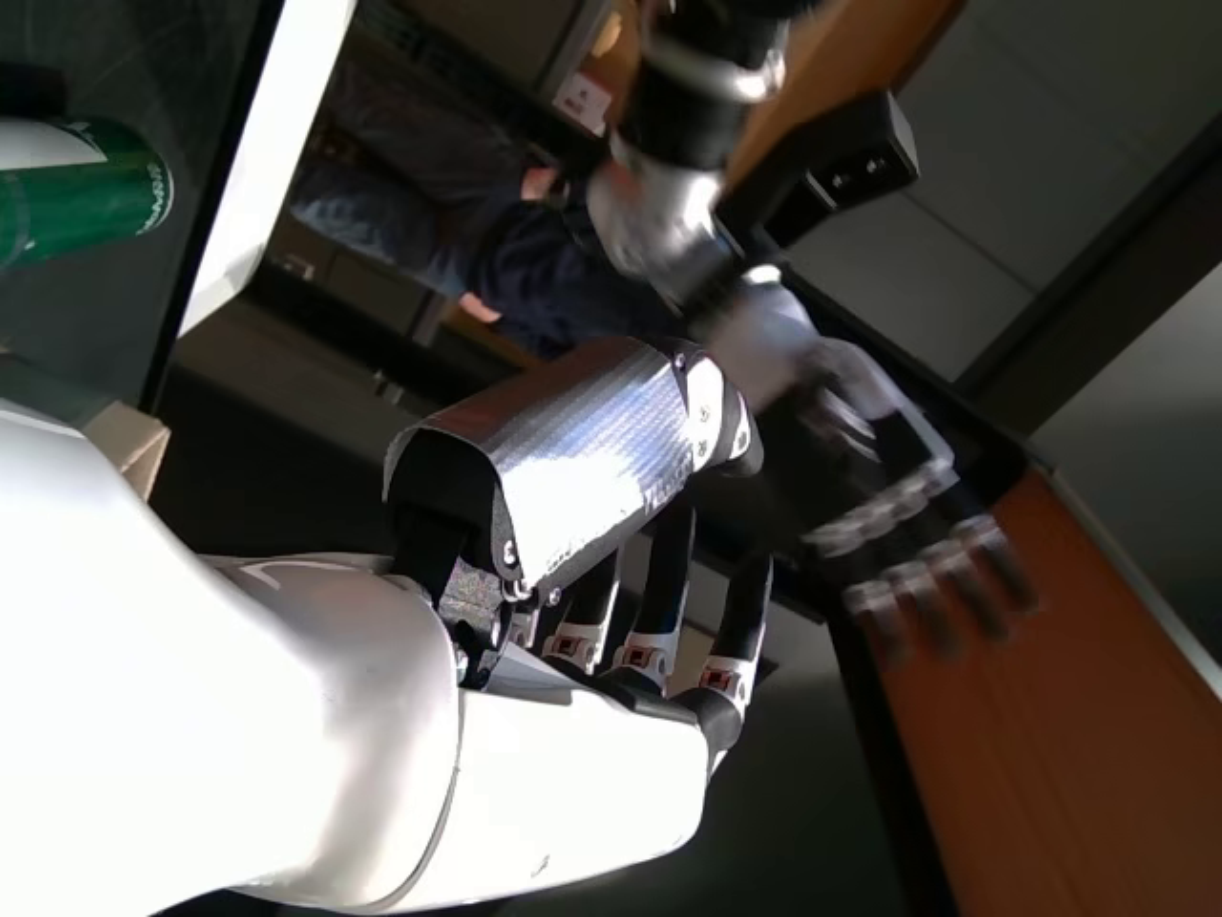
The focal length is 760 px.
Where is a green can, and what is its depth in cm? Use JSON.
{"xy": [83, 191], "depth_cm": 28.1}
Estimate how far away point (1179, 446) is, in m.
2.079
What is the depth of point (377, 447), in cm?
220.6
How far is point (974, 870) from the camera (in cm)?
60.6
